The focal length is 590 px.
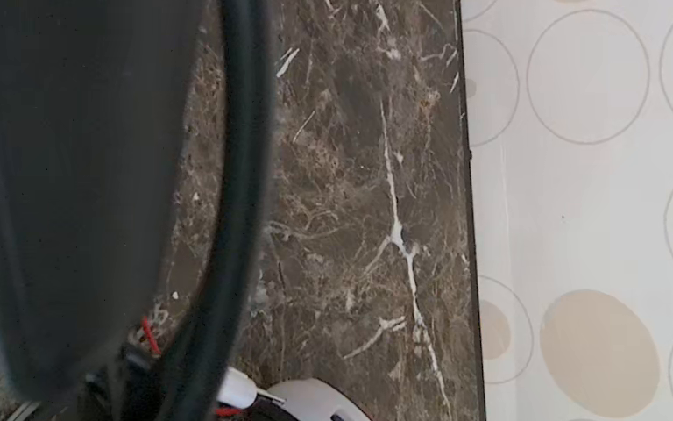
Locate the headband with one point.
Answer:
[62,7]

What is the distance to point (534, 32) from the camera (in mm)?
501

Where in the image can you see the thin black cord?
[244,7]

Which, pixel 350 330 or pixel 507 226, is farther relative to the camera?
pixel 507 226

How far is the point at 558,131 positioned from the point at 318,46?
231mm

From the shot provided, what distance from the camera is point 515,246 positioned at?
55.5 centimetres

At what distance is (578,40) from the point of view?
18.73 inches

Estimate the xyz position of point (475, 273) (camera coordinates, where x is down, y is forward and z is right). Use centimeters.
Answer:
(5.3, 56.0, 13.3)

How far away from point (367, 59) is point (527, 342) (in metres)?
0.300

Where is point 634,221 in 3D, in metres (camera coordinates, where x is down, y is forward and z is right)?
(0.007, 0.471, 0.243)

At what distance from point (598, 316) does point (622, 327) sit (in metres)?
0.021

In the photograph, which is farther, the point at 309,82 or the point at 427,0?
the point at 427,0

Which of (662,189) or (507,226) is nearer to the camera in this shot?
(662,189)

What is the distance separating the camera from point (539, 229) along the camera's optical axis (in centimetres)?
53.5

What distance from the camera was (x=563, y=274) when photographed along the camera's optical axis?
1.723 feet

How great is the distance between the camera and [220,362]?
73 millimetres

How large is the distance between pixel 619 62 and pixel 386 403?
12.37 inches

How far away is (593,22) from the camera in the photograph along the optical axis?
1.522ft

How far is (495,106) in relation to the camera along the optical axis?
54.3 centimetres
